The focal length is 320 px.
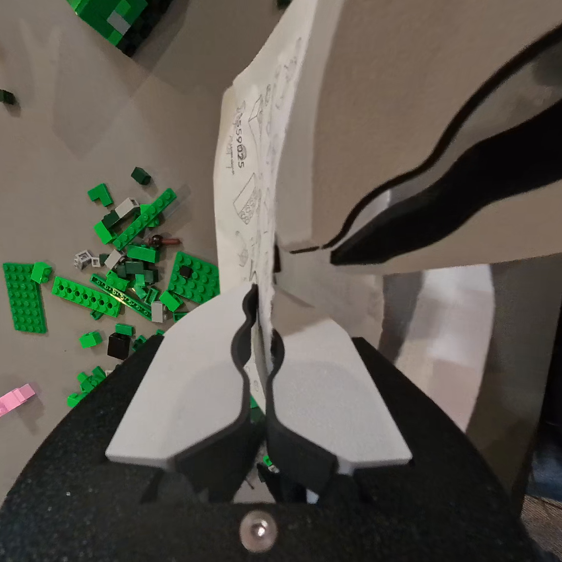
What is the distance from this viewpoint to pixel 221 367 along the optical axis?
0.082 meters

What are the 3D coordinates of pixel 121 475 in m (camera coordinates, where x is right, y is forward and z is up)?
(-0.030, 0.055, -0.037)

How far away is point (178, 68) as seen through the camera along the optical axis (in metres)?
0.224

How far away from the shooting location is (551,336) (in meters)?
0.222

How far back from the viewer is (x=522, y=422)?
0.235m

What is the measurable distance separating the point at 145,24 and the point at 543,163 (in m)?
0.248

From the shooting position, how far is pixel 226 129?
162 mm

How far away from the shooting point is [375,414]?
2.85 inches

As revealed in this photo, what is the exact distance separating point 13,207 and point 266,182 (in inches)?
10.48

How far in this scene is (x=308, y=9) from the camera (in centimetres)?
11.3

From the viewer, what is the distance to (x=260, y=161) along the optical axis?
133mm

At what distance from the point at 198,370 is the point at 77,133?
0.249 metres

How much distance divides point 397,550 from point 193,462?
0.038 m

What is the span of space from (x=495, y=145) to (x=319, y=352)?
0.195ft

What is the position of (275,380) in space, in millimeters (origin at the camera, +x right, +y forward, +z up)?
(-2, 80, -26)

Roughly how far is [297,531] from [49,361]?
333 mm

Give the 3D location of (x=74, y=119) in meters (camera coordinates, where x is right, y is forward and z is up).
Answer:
(-0.157, 0.240, 0.120)

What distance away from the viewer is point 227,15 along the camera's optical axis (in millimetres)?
214
